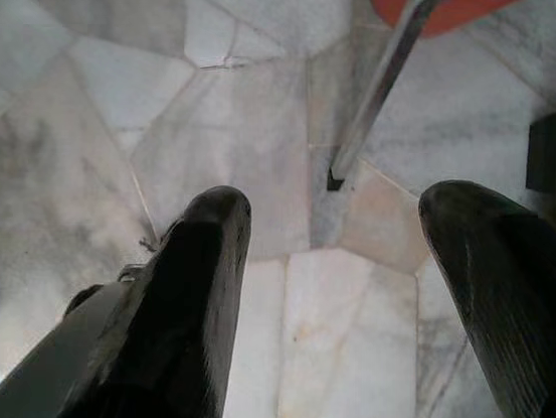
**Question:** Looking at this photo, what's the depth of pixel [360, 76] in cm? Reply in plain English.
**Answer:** Depth: 67.3 centimetres.

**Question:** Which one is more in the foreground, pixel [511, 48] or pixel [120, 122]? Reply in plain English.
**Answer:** I'd say pixel [120, 122].

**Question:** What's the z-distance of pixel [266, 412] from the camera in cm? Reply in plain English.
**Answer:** Maybe 68.9 centimetres.

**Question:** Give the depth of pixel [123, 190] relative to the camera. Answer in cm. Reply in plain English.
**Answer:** That's 62.5 centimetres.

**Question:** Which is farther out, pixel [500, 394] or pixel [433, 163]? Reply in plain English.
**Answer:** I think pixel [433, 163].

